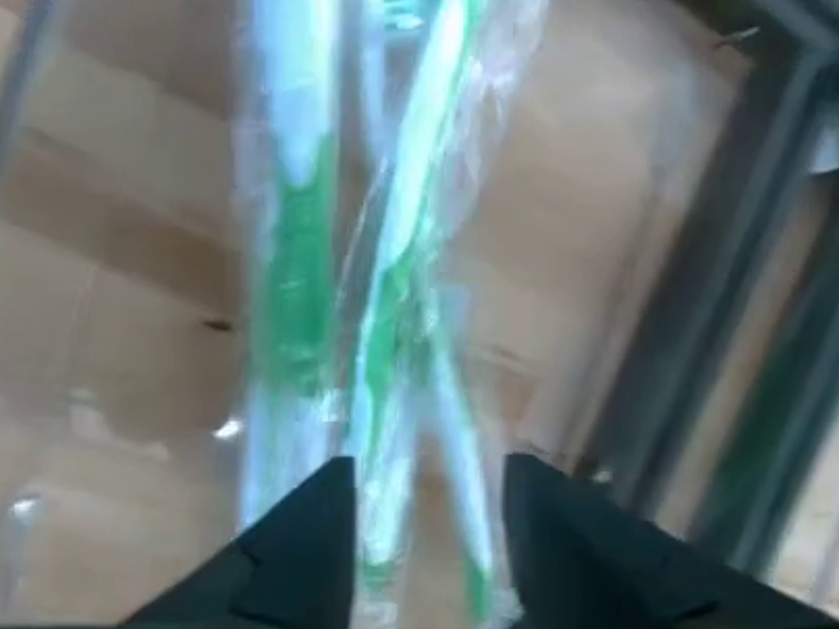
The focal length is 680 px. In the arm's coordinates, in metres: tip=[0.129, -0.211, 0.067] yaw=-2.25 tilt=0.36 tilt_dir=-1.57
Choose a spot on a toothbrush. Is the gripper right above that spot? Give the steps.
Toothbrush: at (302, 422)
Going straight down, the gripper lands at: (349, 404)
Offset right in the picture ≈ -0.012 m
Offset up in the picture ≈ -0.003 m
Picture right, in the arm's axes = (cos(yaw), sin(yaw)) = (cos(-2.25), sin(-2.25)) = (-0.628, -0.778)
Picture up, in the arm's axes = (-sin(yaw), cos(yaw)) = (0.778, -0.628)
Move = offset right * picture right + offset up * picture up = -0.012 * (-0.628, -0.778) + (-0.003) * (0.778, -0.628) = (0.005, 0.011) m
Target = tip + move = (0.129, -0.211) + (0.005, 0.011) = (0.134, -0.200) m
Length of the move = sqrt(0.005^2 + 0.011^2) = 0.012 m
Lined up (within 0.02 m)? 0.012 < 0.02, so yes
